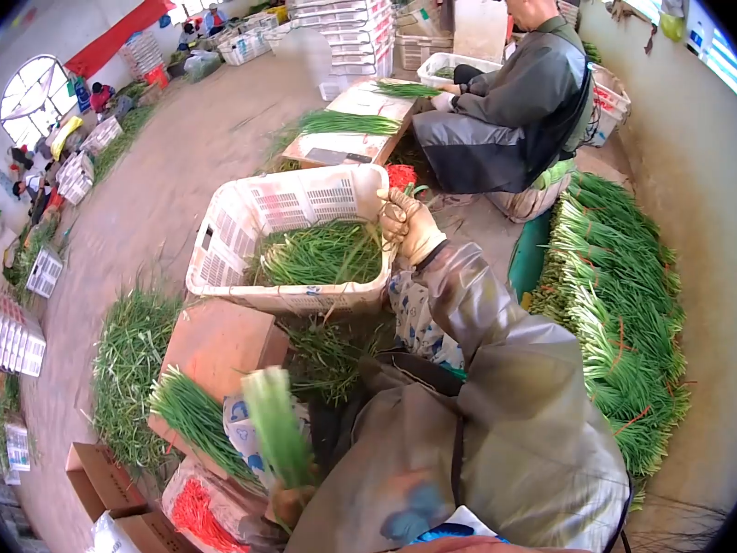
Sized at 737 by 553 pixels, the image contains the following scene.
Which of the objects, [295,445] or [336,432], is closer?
[295,445]

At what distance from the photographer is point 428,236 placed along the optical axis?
0.399m

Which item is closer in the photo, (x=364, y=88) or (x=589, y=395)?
(x=589, y=395)

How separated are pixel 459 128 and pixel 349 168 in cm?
41.0

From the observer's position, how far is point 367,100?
1.225 meters

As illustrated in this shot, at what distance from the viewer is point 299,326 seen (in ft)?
3.473

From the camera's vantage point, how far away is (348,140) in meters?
1.080

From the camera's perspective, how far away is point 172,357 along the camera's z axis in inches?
29.54

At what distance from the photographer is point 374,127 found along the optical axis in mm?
1046

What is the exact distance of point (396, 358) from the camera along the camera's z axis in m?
0.627

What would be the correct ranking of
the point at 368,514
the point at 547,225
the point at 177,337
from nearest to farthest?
the point at 368,514 < the point at 177,337 < the point at 547,225

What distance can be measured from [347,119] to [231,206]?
630mm

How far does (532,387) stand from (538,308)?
0.834 metres

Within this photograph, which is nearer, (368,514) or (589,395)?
(368,514)

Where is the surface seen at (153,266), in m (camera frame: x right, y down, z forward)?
(-1.304, -0.067, 1.349)

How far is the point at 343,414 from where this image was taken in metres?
0.563

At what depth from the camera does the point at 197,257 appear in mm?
874

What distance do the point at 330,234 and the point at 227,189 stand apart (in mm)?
482

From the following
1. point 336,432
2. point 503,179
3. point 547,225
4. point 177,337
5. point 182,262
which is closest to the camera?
point 336,432

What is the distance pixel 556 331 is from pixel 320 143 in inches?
43.05

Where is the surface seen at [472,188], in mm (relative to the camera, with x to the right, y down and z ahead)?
(408, -343, 1020)

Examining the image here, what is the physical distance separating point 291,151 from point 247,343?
0.819 meters

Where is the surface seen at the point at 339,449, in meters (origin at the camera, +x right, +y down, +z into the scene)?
(-0.054, 0.332, 0.469)
